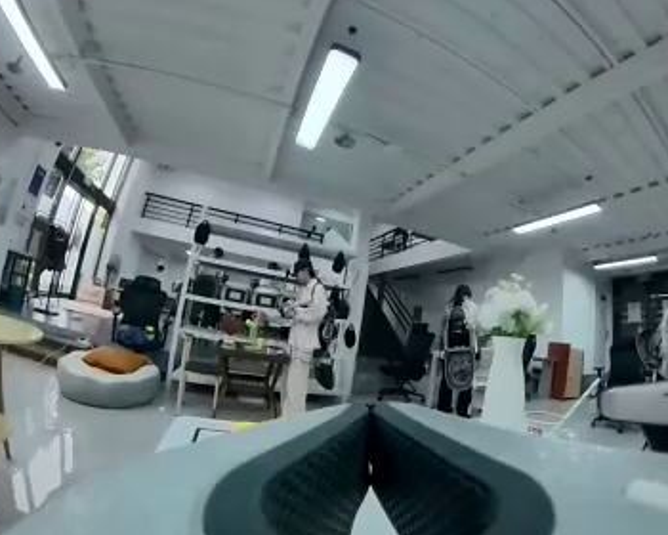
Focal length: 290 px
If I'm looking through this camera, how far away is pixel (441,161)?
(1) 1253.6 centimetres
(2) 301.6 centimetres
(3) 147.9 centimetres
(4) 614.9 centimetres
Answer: 2
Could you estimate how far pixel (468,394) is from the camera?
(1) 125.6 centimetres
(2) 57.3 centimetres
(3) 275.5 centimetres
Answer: 3
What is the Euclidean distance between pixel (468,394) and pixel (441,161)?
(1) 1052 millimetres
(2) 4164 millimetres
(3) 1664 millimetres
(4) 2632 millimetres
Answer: 4
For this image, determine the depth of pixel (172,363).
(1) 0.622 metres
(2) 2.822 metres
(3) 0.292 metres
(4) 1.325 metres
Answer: 2
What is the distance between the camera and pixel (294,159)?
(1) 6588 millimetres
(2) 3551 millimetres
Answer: 2
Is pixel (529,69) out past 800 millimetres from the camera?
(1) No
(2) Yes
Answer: 2
